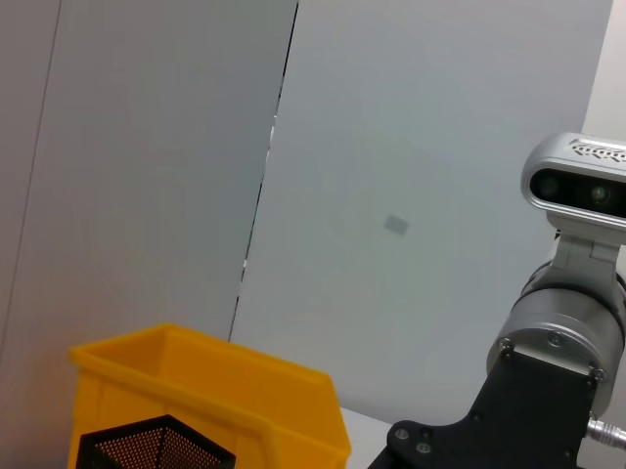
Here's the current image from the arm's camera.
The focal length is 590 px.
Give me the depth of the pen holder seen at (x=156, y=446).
About 42.2 centimetres from the camera.

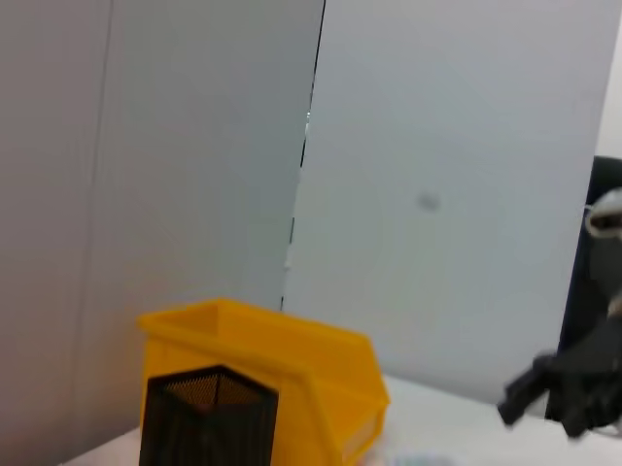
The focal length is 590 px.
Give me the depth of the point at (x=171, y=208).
About 63.1 centimetres from the camera.

